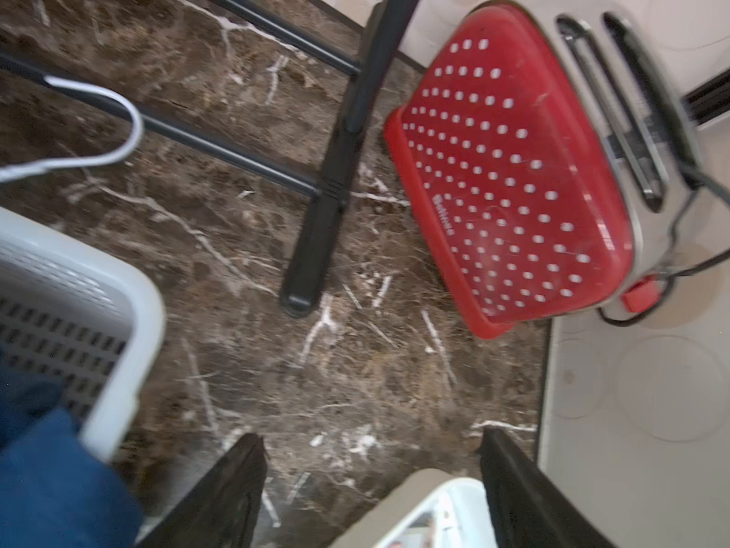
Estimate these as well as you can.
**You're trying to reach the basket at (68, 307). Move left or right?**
left

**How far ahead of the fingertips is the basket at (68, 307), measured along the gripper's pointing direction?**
0.140 metres

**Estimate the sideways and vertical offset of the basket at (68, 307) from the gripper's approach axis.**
0.243 metres left, 0.043 metres down

